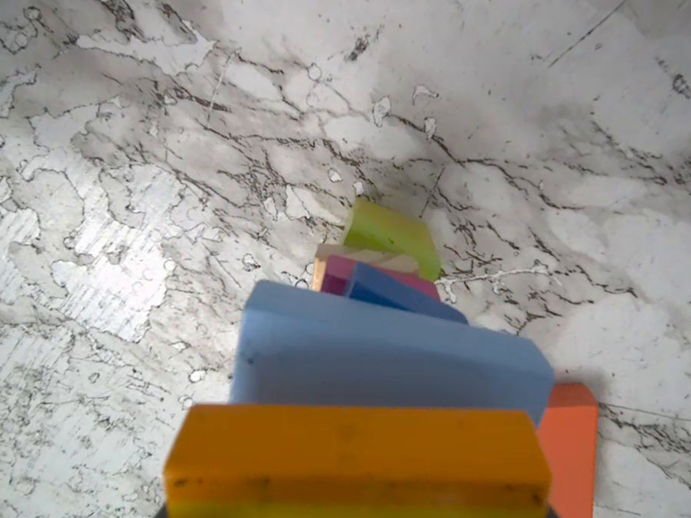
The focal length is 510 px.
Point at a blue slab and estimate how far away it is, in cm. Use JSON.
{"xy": [327, 350], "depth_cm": 9.6}
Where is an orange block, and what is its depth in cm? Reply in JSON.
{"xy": [572, 413], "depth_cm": 20.1}
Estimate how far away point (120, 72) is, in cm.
18.5
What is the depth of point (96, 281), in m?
0.206
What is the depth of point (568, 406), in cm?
20.1
